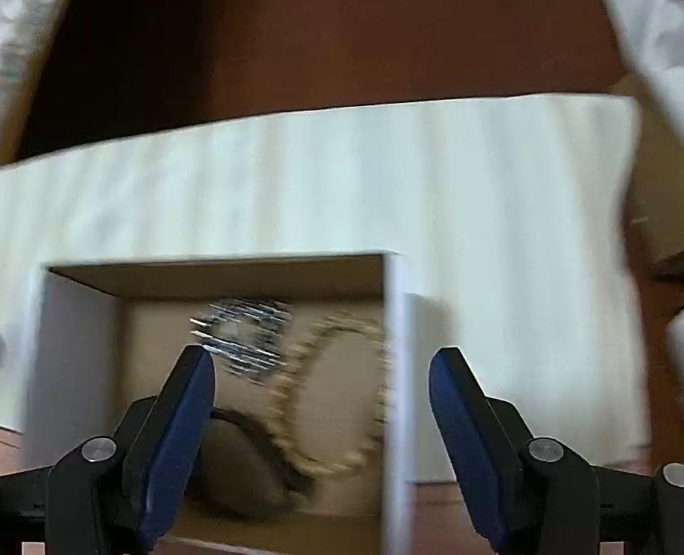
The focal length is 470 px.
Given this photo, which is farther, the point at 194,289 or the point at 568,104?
the point at 568,104

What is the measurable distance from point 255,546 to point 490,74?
2.698 feet

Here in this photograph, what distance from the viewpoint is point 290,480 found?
0.224 m

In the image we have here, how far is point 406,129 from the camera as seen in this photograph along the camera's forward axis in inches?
10.62

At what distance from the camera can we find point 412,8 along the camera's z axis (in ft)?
2.737

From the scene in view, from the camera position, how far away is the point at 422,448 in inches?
8.84

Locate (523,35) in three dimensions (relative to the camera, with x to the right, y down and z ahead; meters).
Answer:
(0.356, -0.455, 0.778)

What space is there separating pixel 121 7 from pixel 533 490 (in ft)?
4.361

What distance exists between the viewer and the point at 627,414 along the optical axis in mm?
210

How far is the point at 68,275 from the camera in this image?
0.220 m

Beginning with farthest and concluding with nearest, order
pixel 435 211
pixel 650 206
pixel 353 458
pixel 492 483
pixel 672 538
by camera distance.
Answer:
pixel 650 206 → pixel 435 211 → pixel 353 458 → pixel 492 483 → pixel 672 538

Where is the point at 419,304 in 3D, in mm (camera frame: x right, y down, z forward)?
(40, 14, 243)

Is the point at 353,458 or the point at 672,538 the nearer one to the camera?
the point at 672,538

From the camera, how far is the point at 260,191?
10.82 inches

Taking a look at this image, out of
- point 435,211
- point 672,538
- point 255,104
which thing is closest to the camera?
point 672,538

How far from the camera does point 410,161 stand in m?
0.264

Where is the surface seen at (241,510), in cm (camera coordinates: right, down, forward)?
(-5.1, 12.3, 22.3)

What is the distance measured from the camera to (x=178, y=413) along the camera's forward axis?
8.8 cm

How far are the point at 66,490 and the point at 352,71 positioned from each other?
0.865 meters

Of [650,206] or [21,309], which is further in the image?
[650,206]

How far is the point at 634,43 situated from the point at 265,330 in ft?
2.163

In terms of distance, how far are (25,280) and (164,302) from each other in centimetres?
12.5

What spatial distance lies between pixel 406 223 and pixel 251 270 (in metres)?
0.095
